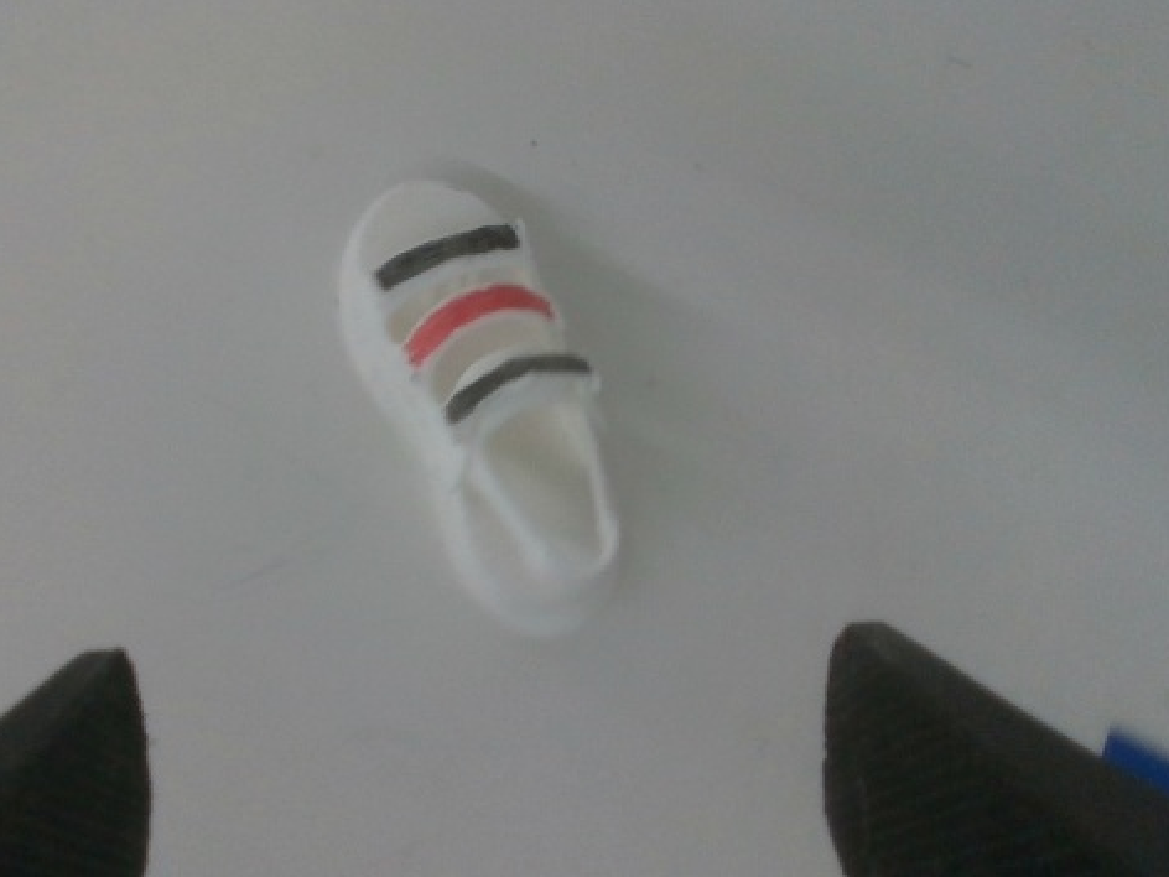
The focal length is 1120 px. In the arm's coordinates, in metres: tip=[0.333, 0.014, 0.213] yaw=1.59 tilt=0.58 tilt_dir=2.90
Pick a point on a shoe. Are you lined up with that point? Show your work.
Shoe: pixel (481, 400)
Spot straight below the gripper: (372, 666)
Gap right in the image ≈ 0.025 m
Gap up in the image ≈ 0.065 m
Image right, in the arm's axes = (cos(yaw), sin(yaw)) = (cos(1.59), sin(1.59)) = (-0.019, 1.000)
Image up, in the arm's axes = (-sin(yaw), cos(yaw)) = (-1.000, -0.019)
Move = gap right × image right + gap up × image up = 0.025 × (-0.019, 1.000) + 0.065 × (-1.000, -0.019) = (-0.065, 0.024) m
Target = tip + move = (0.333, 0.014) + (-0.065, 0.024) = (0.268, 0.038) m
Length of the move = √((-0.065)² + 0.024²) = 0.069 m
Lined up (within 0.02 m)? 0.069 ≥ 0.02, so no
